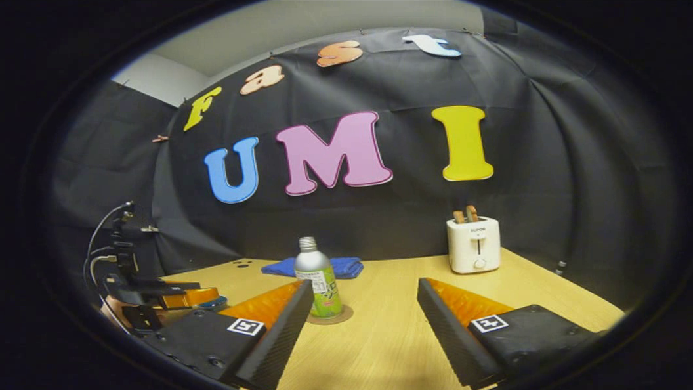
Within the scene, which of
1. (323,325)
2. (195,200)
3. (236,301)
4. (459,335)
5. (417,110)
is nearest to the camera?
(459,335)

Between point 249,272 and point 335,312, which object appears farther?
point 249,272

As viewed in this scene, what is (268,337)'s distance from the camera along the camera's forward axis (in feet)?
0.192

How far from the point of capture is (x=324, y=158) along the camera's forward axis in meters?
0.620

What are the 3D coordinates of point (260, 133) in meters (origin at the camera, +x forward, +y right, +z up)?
(0.665, -0.327, 0.273)

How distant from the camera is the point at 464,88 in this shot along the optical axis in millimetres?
461

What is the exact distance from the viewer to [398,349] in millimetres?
176

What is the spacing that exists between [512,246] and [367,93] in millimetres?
762

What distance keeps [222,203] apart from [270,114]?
0.480 m

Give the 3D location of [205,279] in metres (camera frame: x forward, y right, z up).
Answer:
(0.542, -0.572, -0.344)

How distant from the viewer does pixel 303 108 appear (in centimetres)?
61.8

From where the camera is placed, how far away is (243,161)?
2.257ft

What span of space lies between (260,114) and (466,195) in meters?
0.806

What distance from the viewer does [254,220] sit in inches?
28.38

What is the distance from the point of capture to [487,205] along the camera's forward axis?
19.46 inches

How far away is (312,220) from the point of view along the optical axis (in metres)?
0.659

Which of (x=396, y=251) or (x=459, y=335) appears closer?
(x=459, y=335)

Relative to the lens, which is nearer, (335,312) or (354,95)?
(335,312)

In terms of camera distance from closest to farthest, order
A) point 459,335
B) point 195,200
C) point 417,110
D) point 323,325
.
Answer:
point 459,335 < point 323,325 < point 417,110 < point 195,200

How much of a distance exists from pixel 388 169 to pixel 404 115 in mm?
203

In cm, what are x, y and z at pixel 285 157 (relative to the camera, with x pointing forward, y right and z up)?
(65.1, -21.2, 14.9)

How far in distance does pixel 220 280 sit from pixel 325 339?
1.759 ft

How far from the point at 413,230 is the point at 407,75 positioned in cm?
59.1
